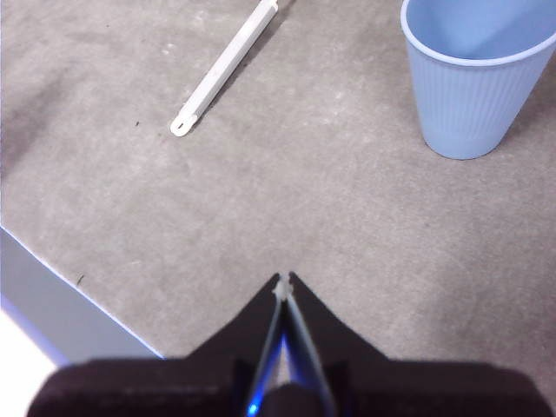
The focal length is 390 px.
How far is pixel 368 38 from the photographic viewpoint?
35.7cm

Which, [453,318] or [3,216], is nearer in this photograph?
[453,318]

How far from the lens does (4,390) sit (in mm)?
310

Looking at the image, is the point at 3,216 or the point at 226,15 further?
the point at 226,15

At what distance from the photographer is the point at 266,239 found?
0.982 ft

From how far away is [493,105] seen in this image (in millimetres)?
220

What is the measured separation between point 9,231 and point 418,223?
0.372 metres

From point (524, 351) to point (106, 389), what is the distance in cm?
24.2

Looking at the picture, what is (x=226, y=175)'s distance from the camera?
335 millimetres

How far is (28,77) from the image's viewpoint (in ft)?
1.566

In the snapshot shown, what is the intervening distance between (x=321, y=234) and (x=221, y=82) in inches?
7.32

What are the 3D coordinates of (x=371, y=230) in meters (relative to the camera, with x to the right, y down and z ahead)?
(0.062, 0.017, 0.279)

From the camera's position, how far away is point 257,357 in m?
0.080

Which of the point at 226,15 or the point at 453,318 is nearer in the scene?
the point at 453,318

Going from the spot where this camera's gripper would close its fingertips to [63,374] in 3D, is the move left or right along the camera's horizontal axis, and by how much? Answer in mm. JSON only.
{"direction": "left", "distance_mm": 31}

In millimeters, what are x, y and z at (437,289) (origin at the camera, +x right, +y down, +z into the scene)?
(97, 53, 251)

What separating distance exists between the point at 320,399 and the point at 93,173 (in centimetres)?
36.6

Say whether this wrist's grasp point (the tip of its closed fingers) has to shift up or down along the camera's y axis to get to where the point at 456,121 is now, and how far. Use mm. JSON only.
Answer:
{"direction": "up", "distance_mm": 78}

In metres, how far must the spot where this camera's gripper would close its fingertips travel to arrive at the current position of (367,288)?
0.144

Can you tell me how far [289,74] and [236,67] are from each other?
0.192 ft

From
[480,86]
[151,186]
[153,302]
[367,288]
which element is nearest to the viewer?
[480,86]

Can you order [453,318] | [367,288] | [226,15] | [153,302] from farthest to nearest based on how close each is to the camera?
1. [226,15]
2. [153,302]
3. [367,288]
4. [453,318]

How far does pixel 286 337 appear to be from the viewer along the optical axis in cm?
11.6

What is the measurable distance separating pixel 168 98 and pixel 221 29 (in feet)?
0.316

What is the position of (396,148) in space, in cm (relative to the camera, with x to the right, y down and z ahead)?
(8.6, -4.6, 30.2)

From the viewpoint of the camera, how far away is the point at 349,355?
81mm

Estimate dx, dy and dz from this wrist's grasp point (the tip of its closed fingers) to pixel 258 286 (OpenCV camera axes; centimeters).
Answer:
(-1.9, 3.2, 15.1)
